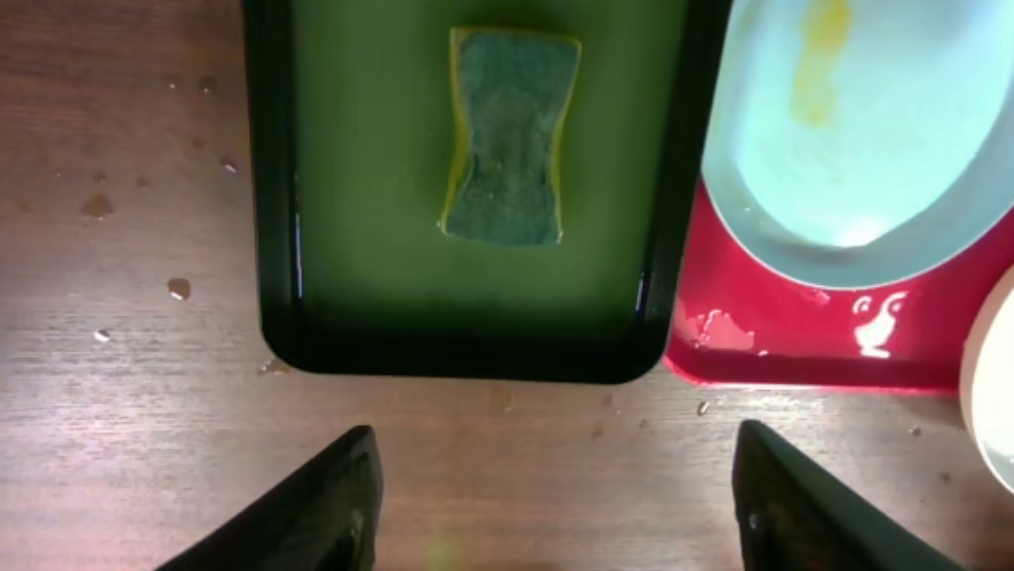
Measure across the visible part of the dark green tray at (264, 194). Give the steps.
Physical size ≈ 19.5 cm
Edge pixels: (252, 154), (700, 154)
Apparent size = 700 - 252 = 448 px
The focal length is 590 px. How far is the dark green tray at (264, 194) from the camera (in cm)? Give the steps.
Distance = focal length · physical size / apparent size = 590 · 19.5 / 448 = 25.7 cm
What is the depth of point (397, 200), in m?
0.279
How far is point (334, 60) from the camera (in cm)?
25.5
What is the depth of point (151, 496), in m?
0.327
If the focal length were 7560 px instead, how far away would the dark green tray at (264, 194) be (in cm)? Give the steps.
Distance = focal length · physical size / apparent size = 7560 · 19.5 / 448 = 329.1 cm
